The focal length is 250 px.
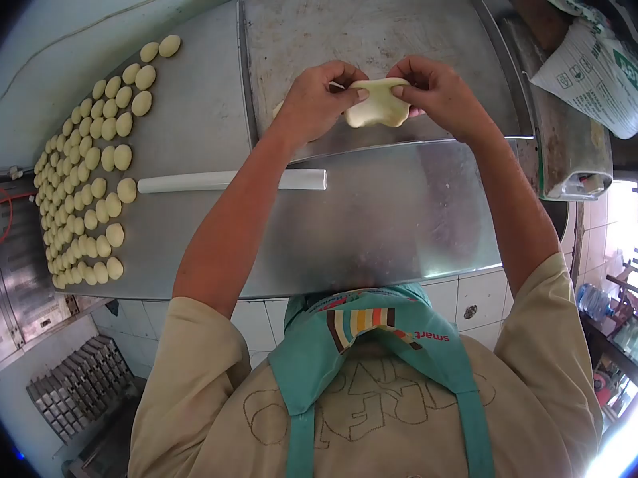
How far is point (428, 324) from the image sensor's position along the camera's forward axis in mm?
274

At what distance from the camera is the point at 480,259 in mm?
400

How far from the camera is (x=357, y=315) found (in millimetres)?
316

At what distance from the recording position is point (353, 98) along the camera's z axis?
25.9 centimetres

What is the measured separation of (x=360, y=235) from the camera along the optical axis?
1.362 ft

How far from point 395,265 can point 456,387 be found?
261mm

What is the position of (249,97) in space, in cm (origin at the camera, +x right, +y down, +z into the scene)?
(-12.6, -25.1, 37.3)

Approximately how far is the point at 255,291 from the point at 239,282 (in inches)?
7.60

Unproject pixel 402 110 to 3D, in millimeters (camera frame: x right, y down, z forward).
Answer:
(111, -174, 285)

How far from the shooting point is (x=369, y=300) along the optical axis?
0.315 metres

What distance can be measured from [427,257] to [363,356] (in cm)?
22.4

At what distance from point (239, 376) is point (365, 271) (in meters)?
0.275

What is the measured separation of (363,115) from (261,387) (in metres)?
0.370

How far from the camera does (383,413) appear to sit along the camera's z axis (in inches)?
6.83

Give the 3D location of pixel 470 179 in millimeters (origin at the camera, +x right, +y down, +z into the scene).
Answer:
(264, -105, 363)

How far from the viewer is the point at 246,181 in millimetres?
243

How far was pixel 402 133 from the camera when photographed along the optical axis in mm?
404
